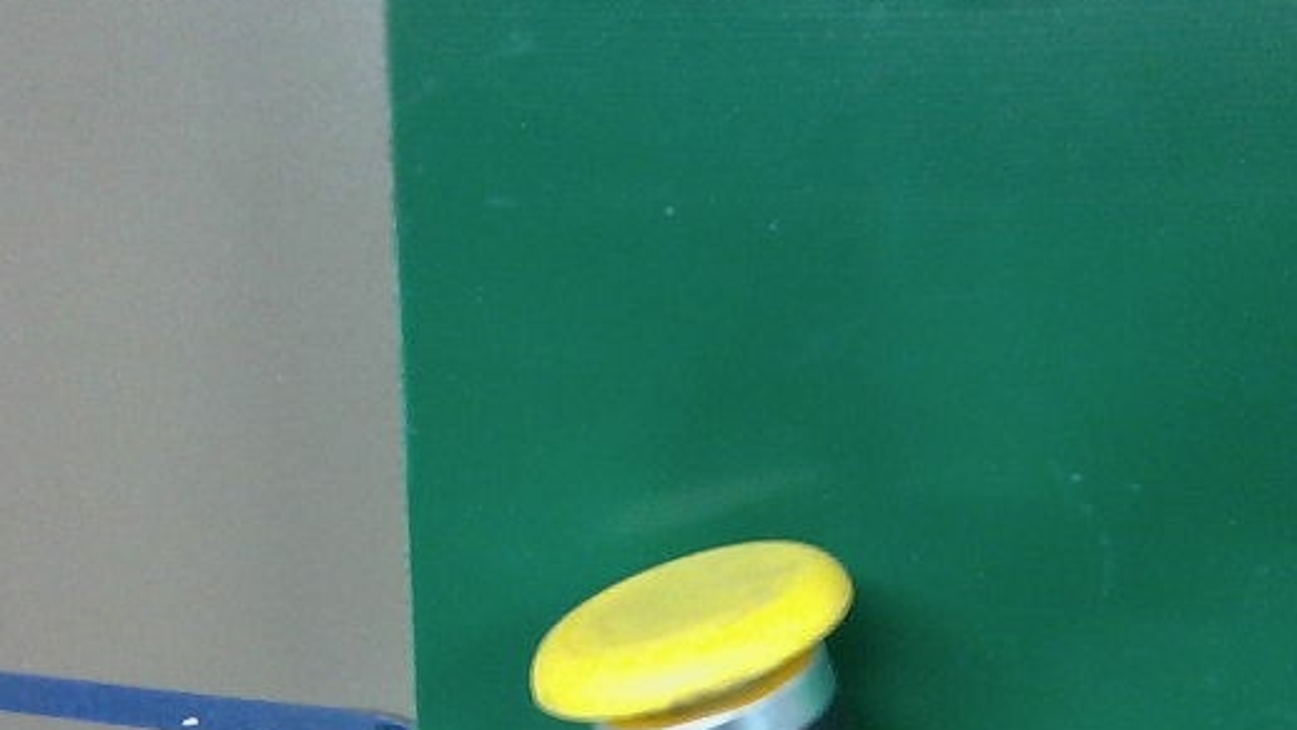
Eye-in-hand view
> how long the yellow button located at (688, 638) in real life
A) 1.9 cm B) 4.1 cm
B
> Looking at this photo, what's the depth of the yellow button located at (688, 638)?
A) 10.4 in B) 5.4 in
B
